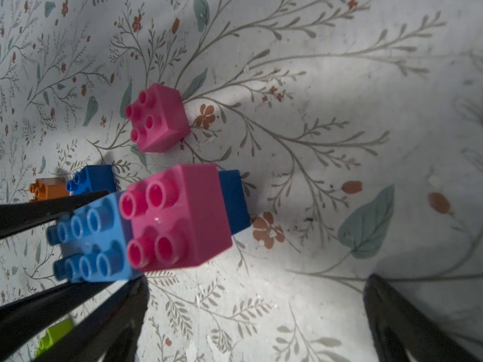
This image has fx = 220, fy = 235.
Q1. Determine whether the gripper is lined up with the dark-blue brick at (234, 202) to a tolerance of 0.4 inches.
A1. No.

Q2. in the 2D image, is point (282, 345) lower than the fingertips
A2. Yes.

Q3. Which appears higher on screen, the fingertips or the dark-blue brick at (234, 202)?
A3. The dark-blue brick at (234, 202).

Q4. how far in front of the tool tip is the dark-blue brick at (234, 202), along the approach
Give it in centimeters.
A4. About 3.5 centimeters.

